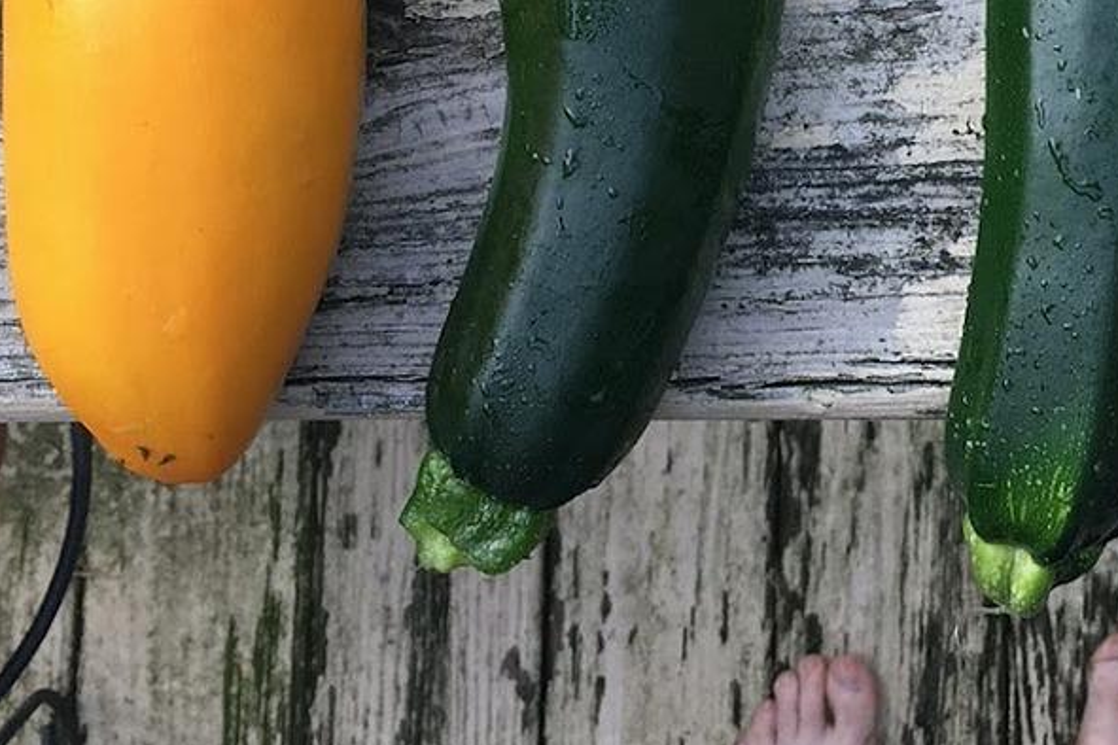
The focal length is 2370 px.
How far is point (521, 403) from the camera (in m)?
0.41
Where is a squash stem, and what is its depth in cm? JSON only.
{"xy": [468, 522], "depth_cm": 42.8}
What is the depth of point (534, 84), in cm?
41.5
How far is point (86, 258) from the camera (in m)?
0.39
